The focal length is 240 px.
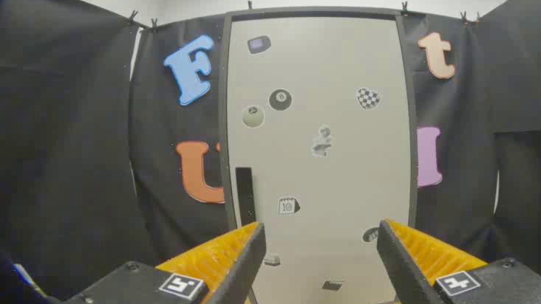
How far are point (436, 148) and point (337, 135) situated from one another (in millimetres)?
811

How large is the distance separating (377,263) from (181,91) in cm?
103.7

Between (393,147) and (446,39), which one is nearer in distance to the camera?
(393,147)

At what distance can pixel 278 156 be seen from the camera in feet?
1.416

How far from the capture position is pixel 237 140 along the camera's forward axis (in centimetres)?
44.0

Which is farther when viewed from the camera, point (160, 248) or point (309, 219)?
point (160, 248)

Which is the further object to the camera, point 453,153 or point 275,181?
point 453,153

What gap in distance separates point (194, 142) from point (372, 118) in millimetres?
789

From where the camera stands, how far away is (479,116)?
817 mm

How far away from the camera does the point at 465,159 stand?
0.866 meters

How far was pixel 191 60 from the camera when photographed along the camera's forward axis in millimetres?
994

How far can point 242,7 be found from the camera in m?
1.070

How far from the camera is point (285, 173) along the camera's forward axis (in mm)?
432

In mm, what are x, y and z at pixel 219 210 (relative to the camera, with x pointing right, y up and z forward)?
(-228, -291, 987)

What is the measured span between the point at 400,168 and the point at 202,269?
403mm

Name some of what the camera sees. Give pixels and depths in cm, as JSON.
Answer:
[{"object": "shoe cabinet", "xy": [318, 159], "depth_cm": 42.1}, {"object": "narrow black vertical handle", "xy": [245, 192], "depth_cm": 43.6}]

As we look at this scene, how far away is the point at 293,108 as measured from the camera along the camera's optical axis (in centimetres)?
42.2

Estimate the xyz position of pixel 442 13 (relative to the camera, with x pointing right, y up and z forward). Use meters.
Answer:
(0.894, 0.857, 0.809)
